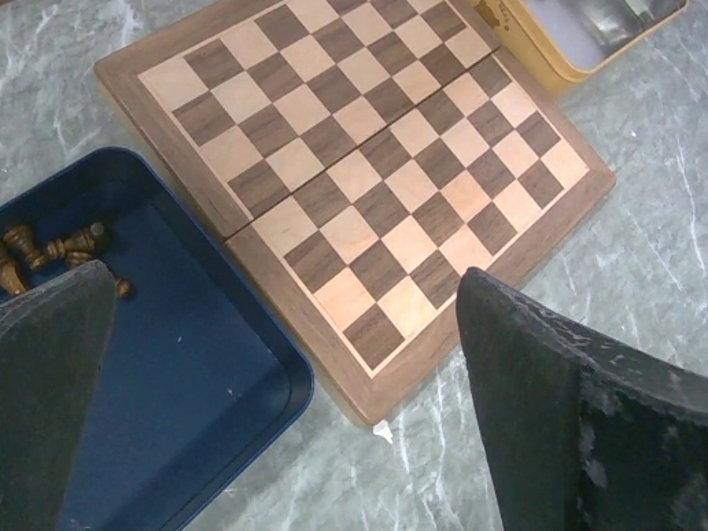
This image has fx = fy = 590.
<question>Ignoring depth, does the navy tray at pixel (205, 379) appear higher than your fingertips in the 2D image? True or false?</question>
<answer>false</answer>
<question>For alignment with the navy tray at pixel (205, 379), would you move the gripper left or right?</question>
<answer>left</answer>
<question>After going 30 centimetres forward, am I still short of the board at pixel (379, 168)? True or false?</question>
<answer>false</answer>
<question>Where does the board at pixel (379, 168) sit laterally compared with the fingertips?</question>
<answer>right 5.4 centimetres</answer>
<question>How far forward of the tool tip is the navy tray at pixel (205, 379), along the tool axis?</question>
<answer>6.2 centimetres</answer>
